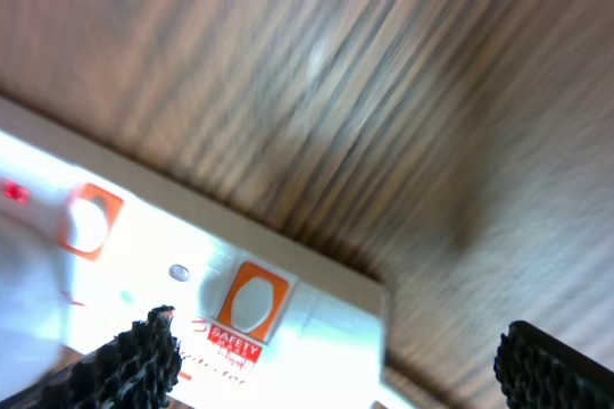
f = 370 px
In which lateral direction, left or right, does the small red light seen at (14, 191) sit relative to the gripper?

left

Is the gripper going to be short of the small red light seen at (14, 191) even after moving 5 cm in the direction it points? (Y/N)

N

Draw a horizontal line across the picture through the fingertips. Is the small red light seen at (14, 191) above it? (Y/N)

Y

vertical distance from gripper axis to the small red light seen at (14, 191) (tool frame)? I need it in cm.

3.0 up

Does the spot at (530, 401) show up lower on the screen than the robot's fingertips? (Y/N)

Y

